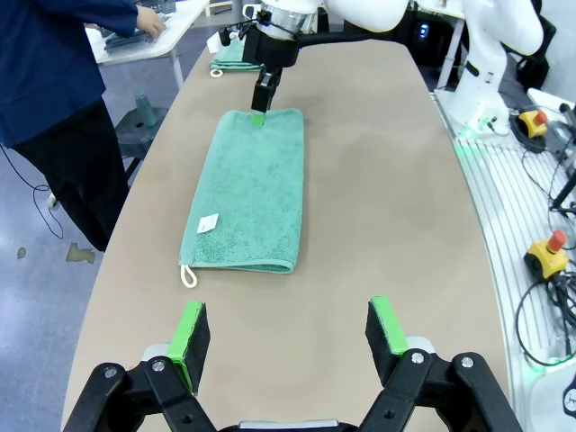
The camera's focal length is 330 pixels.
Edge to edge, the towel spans 17.5 cm.
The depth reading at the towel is 51.6 cm.
